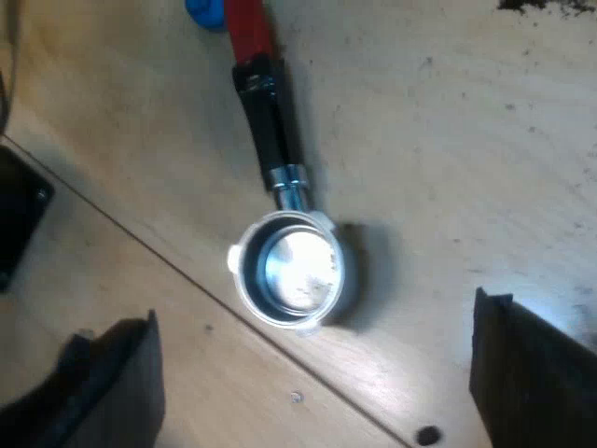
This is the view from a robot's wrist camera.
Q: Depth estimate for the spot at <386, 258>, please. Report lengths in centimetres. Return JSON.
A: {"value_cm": 30.4}
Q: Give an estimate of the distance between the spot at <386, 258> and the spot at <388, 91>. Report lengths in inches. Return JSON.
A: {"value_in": 3.7}
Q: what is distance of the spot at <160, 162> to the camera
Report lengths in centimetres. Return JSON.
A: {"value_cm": 39.0}
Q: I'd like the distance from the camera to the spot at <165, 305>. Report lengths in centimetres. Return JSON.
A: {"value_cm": 36.6}
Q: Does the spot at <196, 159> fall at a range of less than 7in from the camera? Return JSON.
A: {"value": false}
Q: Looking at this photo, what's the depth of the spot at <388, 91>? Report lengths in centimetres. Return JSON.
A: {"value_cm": 32.1}
